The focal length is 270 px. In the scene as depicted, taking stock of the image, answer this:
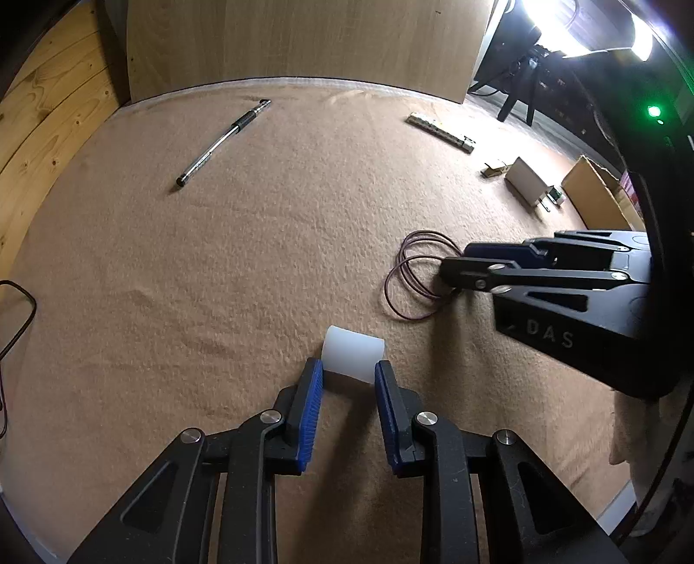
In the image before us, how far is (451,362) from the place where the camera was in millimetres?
142

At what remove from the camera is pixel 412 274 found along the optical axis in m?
0.16

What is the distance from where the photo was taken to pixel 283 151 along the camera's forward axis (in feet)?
0.65

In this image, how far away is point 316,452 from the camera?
0.11m

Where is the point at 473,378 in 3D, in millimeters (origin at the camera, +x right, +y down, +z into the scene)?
(73, 48, 139)

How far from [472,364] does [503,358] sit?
0.03m

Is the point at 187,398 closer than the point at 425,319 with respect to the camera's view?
Yes

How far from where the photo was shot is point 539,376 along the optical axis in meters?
0.14

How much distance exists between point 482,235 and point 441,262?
0.06m

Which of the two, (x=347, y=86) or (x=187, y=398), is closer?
(x=187, y=398)

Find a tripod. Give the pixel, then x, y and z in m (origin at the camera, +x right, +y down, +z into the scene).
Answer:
[512,97], at (0.292, -0.353, 0.307)

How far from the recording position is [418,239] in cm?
17.4

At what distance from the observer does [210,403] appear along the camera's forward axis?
0.11 metres

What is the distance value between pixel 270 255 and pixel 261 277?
0.62 inches

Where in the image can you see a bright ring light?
(581, 31)

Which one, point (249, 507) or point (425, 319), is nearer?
point (249, 507)

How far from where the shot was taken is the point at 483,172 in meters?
0.23

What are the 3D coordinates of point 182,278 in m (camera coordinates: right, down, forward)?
(-0.099, -0.010, 0.137)

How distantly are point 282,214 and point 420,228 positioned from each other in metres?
0.10
